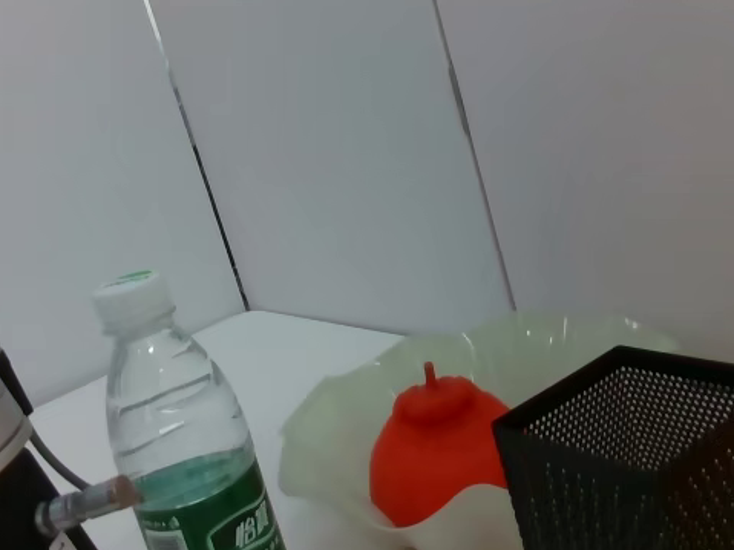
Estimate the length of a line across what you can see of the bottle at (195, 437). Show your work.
Actual size ~ 6.0 cm
Edge pixels: (115, 463), (247, 422)
Apparent size = sqrt((247 - 115)**2 + (463 - 422)**2) = 138 px
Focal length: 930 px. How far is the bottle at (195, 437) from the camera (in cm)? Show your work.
Depth = focal length * actual size / apparent size = 930 * 6.0 / 138 = 40.4 cm
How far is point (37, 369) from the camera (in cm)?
88.6
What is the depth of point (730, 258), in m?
0.502
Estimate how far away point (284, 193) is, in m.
0.852
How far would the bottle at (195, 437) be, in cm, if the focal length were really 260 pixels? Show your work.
Depth = focal length * actual size / apparent size = 260 * 6.0 / 138 = 11.3 cm
